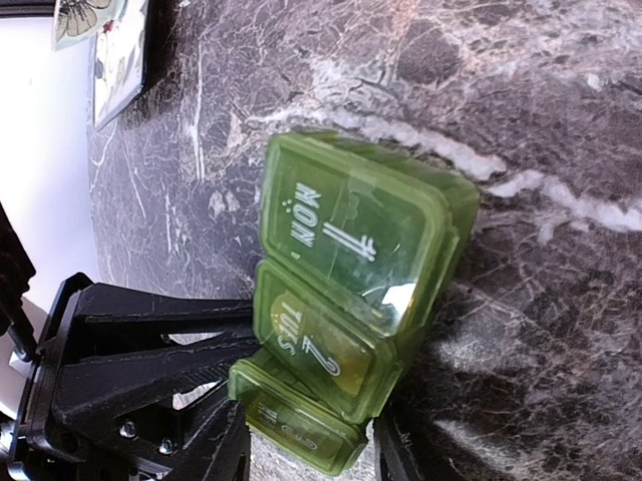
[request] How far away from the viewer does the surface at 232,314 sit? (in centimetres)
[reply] 11.1
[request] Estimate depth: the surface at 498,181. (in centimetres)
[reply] 6.3
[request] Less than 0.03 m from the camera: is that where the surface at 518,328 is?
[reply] No
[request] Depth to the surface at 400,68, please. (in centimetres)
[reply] 7.4
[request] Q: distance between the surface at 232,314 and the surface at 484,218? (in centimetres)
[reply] 8.2
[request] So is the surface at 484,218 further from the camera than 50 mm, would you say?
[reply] Yes
